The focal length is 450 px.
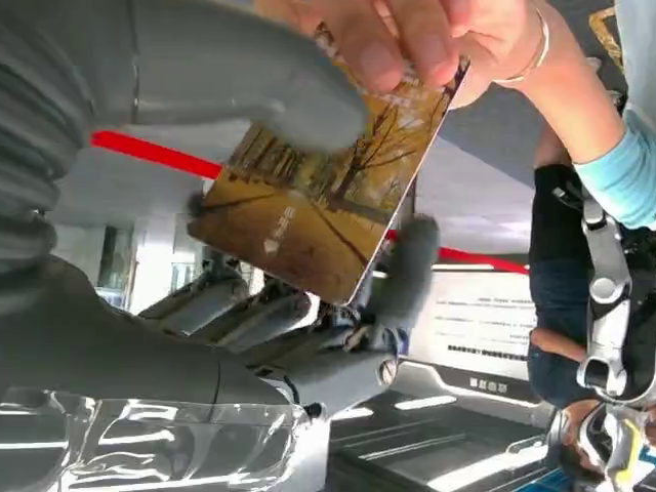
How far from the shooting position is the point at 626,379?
1476mm

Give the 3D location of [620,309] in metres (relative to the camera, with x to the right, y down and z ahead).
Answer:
(0.983, 0.212, 1.414)

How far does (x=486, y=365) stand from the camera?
6054 mm

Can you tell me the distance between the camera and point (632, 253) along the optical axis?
153.9 cm

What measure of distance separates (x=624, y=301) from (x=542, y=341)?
51.6 centimetres

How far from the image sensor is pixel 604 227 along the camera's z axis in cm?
146.1

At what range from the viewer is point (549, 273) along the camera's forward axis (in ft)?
6.06

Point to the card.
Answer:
[324,205]

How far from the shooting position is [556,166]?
1.83 m

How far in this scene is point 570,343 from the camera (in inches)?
70.87

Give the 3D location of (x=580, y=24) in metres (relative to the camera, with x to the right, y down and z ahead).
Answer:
(0.883, -0.777, 1.485)

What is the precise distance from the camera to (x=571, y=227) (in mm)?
1756
